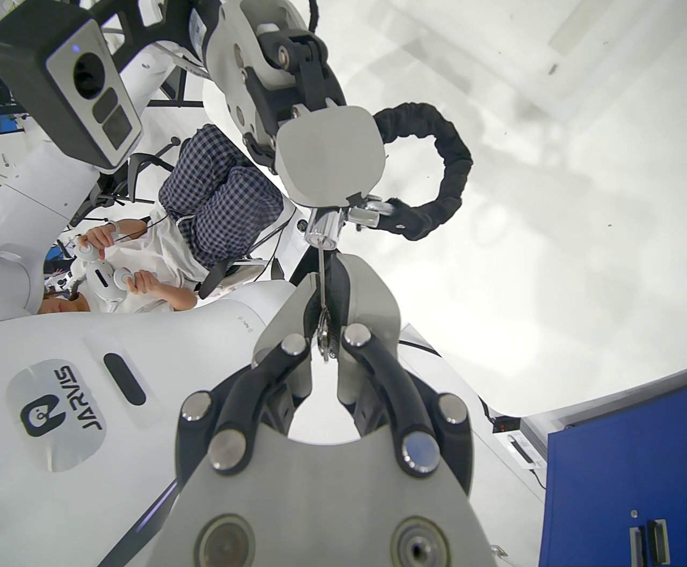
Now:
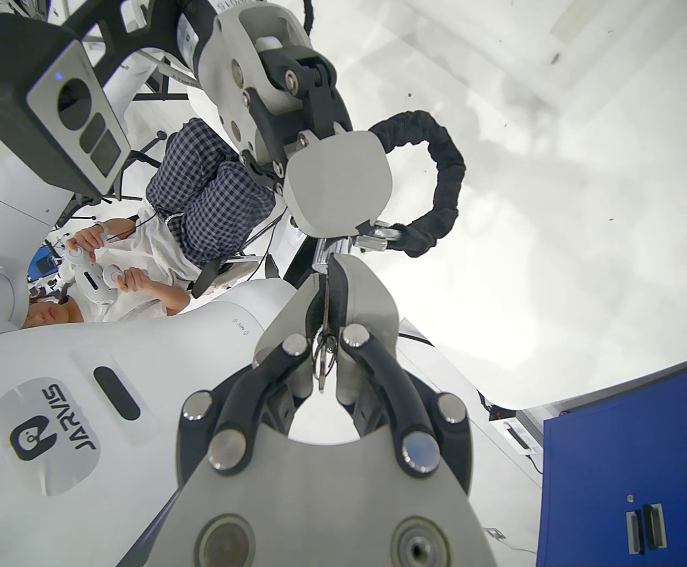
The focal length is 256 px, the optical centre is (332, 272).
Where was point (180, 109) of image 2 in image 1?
[195, 116]
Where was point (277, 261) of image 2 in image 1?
[283, 265]
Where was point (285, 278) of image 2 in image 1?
[291, 281]
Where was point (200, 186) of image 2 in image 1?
[211, 190]
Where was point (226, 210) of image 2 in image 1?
[235, 213]
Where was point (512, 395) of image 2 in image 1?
[514, 402]
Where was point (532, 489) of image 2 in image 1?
[535, 505]
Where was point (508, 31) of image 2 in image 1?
[507, 43]
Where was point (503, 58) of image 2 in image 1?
[502, 69]
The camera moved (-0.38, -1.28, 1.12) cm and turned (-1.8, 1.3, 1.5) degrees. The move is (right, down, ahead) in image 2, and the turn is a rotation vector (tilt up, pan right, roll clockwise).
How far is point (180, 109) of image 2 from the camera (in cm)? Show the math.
Match in image 1: (195, 116)
Lens distortion: too large to triangulate
Depth by eye ~ 154.2 cm
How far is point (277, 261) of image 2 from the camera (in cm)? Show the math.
Match in image 1: (283, 265)
Lens distortion: small
Without the rotation = (283, 265) rotated by (1.8, -1.3, -1.5) degrees = (277, 258)
Parallax in y = 258 - 261 = -3 px, too small to triangulate
Depth by eye ~ 108.2 cm
